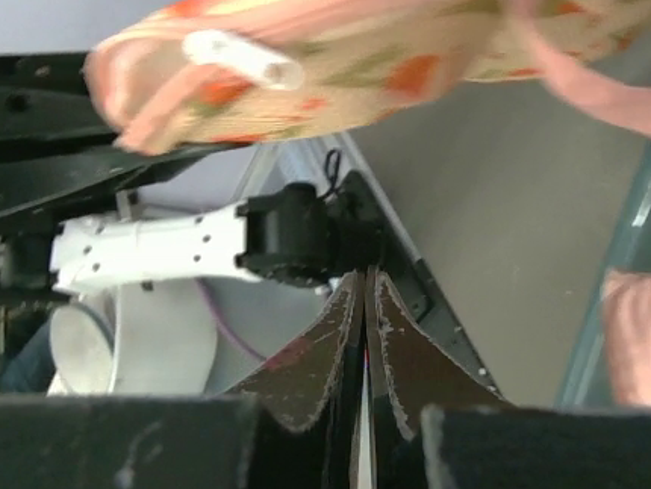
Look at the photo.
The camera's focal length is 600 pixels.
The depth at the surface at (326, 146) is 72.5 centimeters.
The estimated depth of the surface at (338, 103) from the camera is 16.6 centimeters.
The surface at (246, 223) is at a depth of 53.8 centimeters.
